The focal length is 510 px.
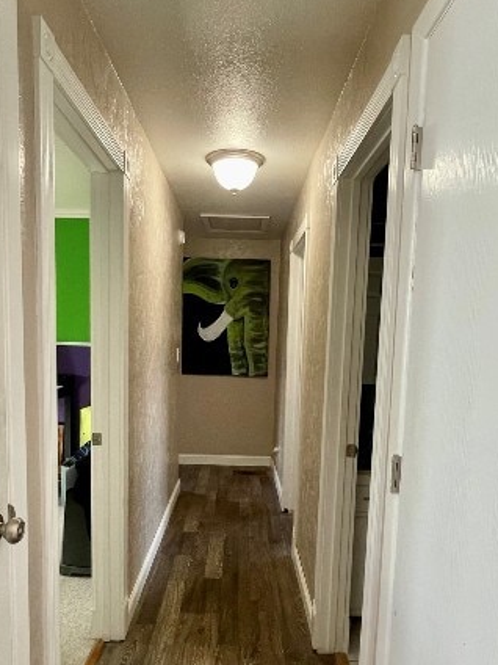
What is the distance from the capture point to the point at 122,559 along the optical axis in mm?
2192

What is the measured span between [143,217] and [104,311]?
0.72m

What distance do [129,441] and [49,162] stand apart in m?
1.37

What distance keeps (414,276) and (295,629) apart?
6.29 feet

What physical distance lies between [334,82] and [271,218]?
2326mm

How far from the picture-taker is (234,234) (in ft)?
16.7

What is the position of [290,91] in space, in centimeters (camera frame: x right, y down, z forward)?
(17, -97, 225)

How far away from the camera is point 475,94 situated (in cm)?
96

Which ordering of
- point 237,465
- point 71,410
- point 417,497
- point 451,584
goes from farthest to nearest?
point 237,465 > point 71,410 > point 417,497 > point 451,584

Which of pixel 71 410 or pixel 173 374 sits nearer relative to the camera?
pixel 71 410

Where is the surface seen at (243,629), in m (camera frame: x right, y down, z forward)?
(-0.03, 1.45, 2.32)

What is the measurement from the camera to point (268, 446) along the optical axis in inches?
209

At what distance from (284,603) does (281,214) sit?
297cm

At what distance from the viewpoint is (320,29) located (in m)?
1.82

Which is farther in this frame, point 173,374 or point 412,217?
point 173,374

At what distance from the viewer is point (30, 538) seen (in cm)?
125

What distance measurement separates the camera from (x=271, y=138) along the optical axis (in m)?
2.77

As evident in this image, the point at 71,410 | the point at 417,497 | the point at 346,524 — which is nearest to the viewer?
the point at 417,497

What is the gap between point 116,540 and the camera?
85.9 inches

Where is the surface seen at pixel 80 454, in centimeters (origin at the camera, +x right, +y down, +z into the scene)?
(-101, 74, 294)

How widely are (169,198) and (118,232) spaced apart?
5.14ft

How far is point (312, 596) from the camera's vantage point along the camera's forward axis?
7.62 ft

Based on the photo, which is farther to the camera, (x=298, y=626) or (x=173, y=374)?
(x=173, y=374)
